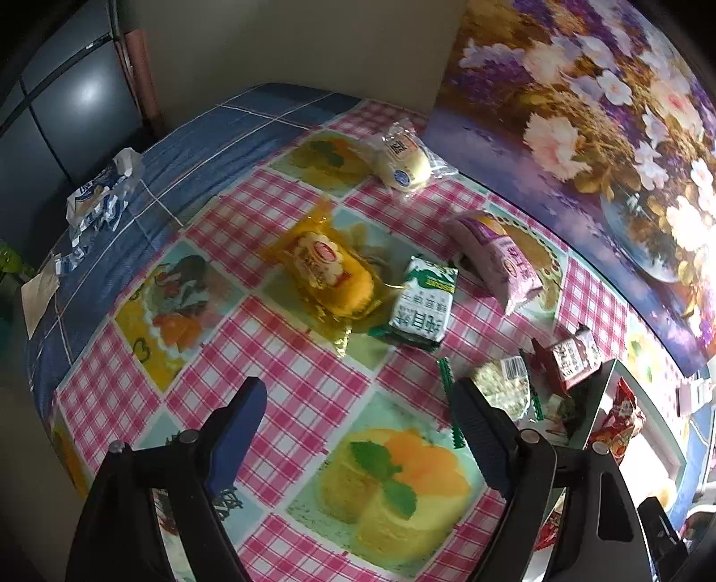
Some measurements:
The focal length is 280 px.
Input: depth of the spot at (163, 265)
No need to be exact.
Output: I'd estimate 232 mm.
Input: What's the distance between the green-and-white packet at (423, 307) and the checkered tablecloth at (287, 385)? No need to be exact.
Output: roughly 114 mm
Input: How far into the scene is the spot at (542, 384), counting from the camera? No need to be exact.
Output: That's 193 mm.
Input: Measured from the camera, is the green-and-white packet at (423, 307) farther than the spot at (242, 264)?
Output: No.
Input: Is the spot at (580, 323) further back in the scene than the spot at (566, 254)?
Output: No.
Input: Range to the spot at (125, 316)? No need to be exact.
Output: That's 206 mm.
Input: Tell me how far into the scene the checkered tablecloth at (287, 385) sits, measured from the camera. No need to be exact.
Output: 190 mm from the camera.
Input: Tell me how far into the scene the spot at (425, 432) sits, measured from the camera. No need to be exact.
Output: It's about 179 mm away.
